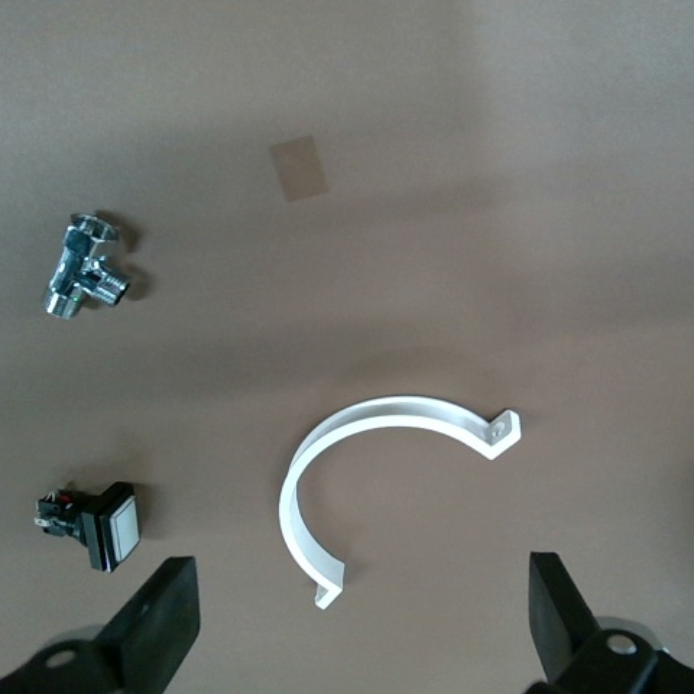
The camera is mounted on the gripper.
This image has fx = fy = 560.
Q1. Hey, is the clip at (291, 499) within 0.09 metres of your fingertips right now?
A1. No

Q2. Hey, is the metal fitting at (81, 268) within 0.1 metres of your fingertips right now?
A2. No

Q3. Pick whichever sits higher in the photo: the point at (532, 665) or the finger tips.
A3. The finger tips

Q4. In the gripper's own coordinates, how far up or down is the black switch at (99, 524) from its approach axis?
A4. Down: 0.064 metres

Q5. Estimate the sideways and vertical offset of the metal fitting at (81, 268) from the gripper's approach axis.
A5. Left: 0.163 metres and up: 0.096 metres

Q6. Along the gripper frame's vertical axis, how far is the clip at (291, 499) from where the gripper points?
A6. Down: 0.053 metres

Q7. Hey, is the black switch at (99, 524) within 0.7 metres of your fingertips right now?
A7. Yes

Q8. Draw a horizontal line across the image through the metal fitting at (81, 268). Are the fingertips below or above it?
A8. Below

